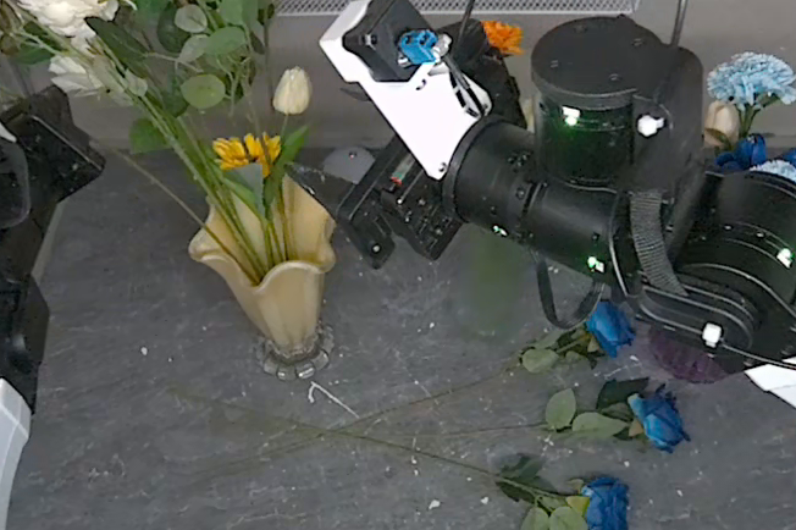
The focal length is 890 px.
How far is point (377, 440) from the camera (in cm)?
95.4
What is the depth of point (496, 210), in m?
0.45
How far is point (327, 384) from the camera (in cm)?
100.0
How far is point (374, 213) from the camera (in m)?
0.47
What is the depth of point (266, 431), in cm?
96.5
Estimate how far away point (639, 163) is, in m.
0.38
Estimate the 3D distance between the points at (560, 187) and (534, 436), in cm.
60.8
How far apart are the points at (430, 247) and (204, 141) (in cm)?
43.8
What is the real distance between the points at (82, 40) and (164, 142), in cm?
11.0
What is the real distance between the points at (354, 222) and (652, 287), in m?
0.15
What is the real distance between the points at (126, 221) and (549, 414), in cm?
59.8
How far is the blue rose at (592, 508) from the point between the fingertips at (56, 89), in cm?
61.5
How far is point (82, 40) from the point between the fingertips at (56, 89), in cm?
7.3
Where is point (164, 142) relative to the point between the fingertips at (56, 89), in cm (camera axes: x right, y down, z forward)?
5.5, 3.2, 10.2
